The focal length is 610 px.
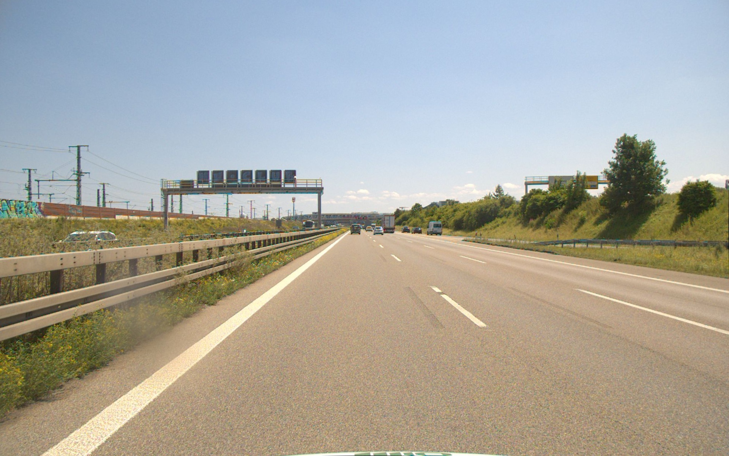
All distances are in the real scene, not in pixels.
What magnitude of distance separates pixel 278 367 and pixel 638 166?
206ft

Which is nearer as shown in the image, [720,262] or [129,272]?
[129,272]

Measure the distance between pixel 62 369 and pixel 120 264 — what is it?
14.6ft

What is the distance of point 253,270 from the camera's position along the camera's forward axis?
54.4ft

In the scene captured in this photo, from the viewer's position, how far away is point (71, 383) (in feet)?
18.9

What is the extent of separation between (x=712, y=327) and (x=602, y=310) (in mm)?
2167

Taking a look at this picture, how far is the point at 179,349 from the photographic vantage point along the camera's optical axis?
7546 millimetres

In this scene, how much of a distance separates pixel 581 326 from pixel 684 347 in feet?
5.79

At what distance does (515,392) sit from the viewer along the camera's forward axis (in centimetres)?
573

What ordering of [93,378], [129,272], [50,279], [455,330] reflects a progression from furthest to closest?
[129,272], [455,330], [50,279], [93,378]

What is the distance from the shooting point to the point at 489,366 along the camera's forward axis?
6.81 m

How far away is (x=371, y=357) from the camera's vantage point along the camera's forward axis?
7.19 metres

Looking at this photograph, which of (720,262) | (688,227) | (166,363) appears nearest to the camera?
(166,363)

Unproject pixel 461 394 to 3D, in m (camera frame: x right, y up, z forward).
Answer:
(0.84, -1.48, 5.62)

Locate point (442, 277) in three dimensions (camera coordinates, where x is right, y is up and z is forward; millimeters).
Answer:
(2186, -1540, 18717)

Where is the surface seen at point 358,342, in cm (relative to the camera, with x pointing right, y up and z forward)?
(-15, -149, 808)

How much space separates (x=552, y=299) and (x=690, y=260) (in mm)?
14996

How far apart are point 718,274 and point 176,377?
20579 mm

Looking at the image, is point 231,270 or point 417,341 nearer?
point 417,341

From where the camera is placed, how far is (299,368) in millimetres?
6611

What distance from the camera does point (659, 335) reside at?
878 cm

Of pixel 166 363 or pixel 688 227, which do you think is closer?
pixel 166 363

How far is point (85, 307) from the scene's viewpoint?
713 centimetres
